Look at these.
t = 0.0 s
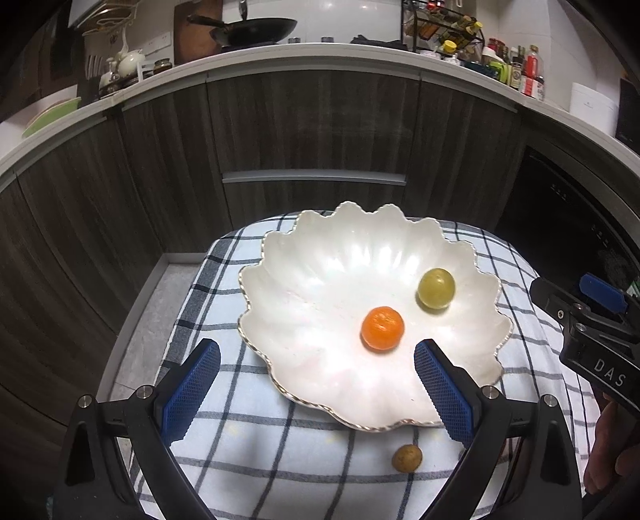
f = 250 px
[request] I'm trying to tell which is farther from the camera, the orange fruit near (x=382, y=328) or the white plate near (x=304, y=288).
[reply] The white plate is further away.
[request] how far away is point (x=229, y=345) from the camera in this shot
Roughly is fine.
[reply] Point (x=229, y=345) sits about 25 centimeters away.
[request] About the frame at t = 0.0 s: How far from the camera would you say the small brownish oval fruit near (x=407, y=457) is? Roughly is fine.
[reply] I'd estimate 15 centimeters.
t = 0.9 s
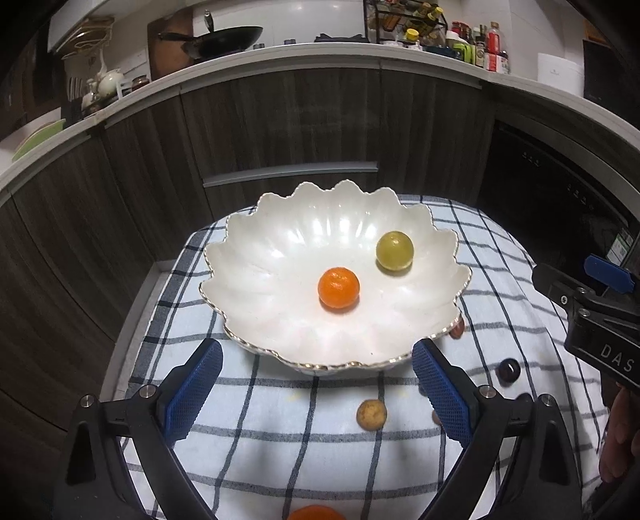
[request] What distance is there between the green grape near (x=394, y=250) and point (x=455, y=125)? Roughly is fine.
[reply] My estimate is 66 centimeters.
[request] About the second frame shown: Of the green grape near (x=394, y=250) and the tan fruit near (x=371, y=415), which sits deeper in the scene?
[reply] The green grape, by depth.
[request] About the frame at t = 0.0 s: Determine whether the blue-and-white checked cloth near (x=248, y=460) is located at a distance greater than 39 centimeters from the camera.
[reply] nope
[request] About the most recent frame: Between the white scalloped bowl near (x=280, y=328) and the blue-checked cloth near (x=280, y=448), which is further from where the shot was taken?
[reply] The white scalloped bowl, by depth.
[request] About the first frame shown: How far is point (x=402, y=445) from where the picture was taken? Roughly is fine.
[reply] The camera is 18 centimeters from point (x=402, y=445).
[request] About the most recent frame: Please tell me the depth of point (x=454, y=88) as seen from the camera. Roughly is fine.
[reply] Close to 50 centimeters.
